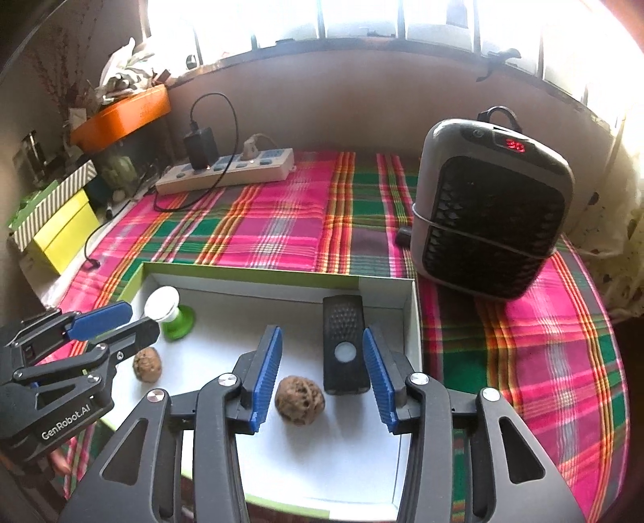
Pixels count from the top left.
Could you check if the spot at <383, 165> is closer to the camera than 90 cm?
yes
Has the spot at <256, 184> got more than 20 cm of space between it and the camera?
yes
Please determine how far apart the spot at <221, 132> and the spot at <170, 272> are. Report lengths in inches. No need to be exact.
about 16 in
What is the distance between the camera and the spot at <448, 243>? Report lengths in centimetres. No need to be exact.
about 16 cm
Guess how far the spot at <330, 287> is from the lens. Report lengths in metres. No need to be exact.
about 0.18 m
